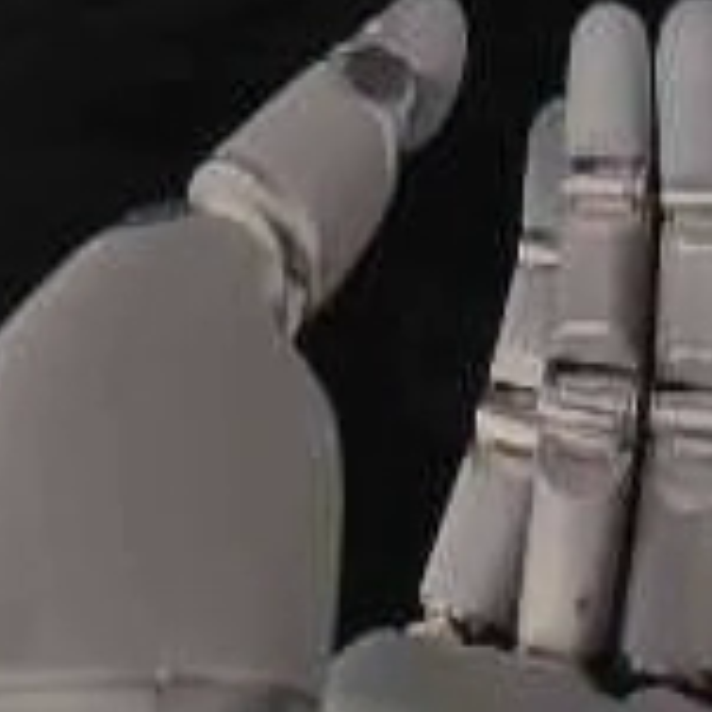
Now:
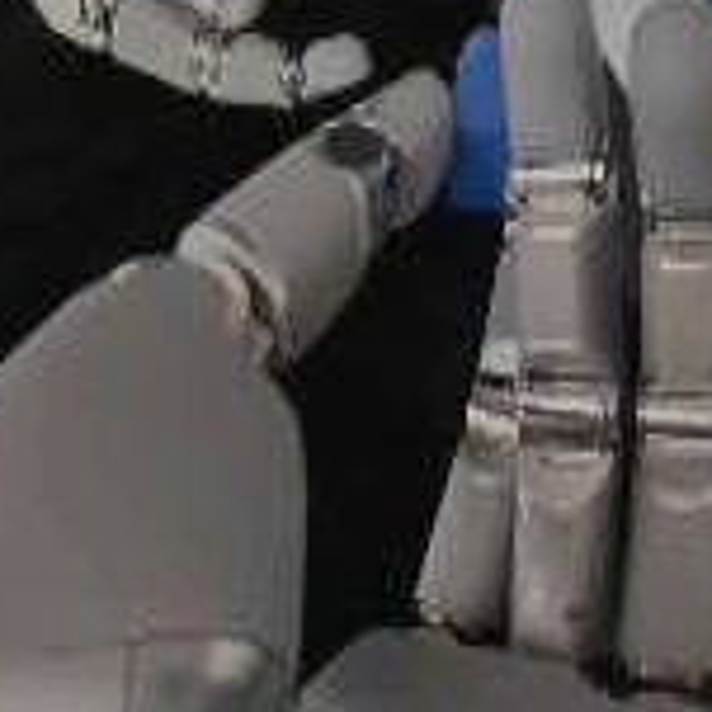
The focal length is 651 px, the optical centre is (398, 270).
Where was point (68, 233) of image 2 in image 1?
[220, 43]
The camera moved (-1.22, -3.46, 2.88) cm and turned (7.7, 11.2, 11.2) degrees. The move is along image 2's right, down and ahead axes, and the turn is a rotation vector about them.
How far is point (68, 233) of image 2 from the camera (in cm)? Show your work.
In image 1: (220, 43)
Lens distortion: too large to triangulate
Estimated depth ≈ 85.5 cm
